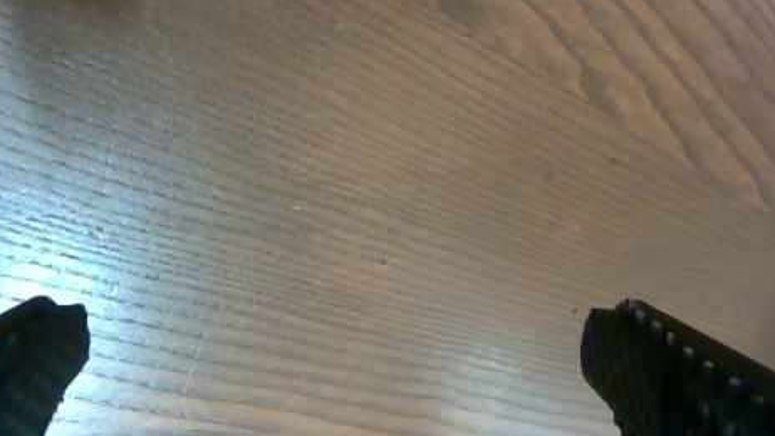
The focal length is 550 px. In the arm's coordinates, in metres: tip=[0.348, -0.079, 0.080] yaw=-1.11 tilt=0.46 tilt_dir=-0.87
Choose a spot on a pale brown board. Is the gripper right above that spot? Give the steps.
Pale brown board: pixel (346, 103)
Spot straight below the gripper: (211, 155)
Gap right in the picture ≈ 0.046 m
Gap up in the picture ≈ 0.012 m
Picture right, in the arm's axes = (cos(yaw), sin(yaw)) = (cos(-1.11), sin(-1.11)) = (0.445, -0.896)
Picture up, in the arm's axes = (-sin(yaw), cos(yaw)) = (0.896, 0.445)
Move = gap right × picture right + gap up × picture up = 0.046 × (0.445, -0.896) + 0.012 × (0.896, 0.445) = (0.031, -0.036) m
Target = tip + move = (0.348, -0.079) + (0.031, -0.036) = (0.379, -0.115) m
Length of the move = √(0.031² + (-0.036)²) = 0.048 m
Lined up (within 0.02 m)? 0.048 ≥ 0.02, so no
